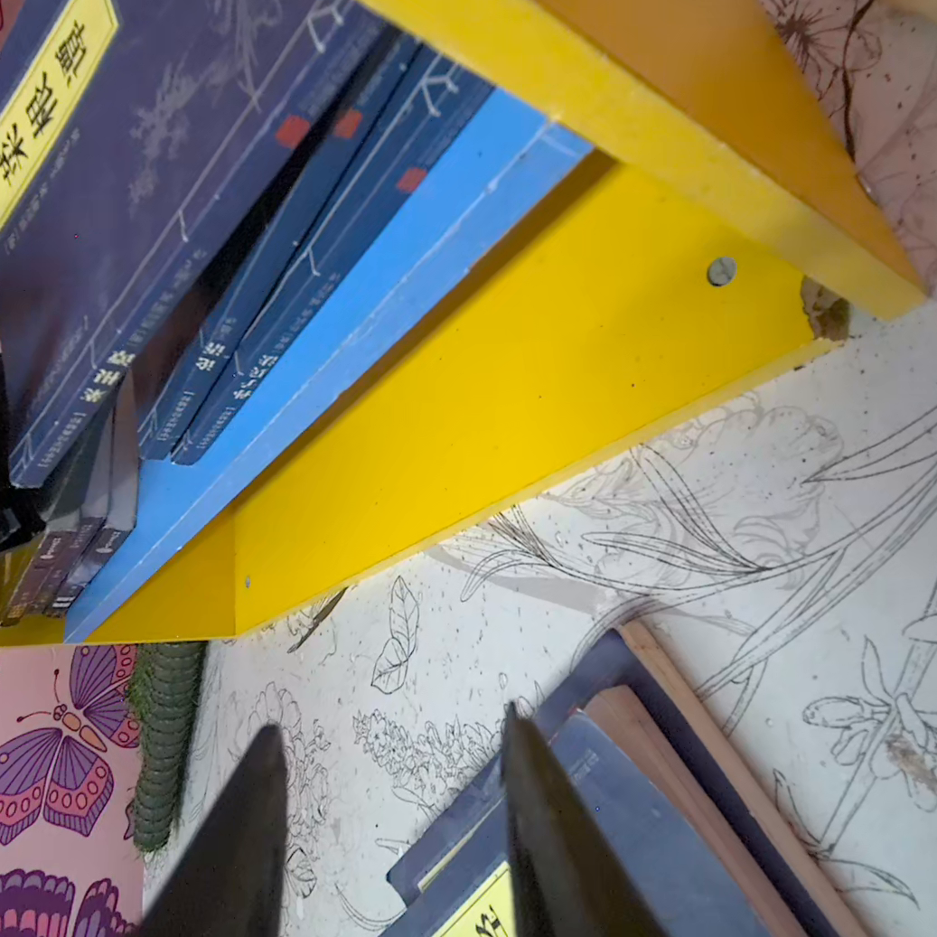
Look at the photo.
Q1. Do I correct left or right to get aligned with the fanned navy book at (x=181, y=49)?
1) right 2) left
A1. 2) left

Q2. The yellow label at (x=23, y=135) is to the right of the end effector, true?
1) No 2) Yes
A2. 1) No

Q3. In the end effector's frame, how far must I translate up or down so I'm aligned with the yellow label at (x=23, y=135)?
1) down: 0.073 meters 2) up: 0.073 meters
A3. 2) up: 0.073 meters

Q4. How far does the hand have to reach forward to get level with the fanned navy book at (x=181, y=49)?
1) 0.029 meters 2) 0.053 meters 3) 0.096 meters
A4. 3) 0.096 meters

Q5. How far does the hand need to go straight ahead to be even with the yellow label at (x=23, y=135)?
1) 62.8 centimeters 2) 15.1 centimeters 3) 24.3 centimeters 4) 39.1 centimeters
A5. 2) 15.1 centimeters

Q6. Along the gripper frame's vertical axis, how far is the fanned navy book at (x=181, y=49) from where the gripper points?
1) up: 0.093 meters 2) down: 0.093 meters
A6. 1) up: 0.093 meters

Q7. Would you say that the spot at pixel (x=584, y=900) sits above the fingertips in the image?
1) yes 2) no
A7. 2) no

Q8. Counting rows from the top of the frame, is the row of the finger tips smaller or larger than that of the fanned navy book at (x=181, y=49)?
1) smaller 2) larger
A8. 2) larger

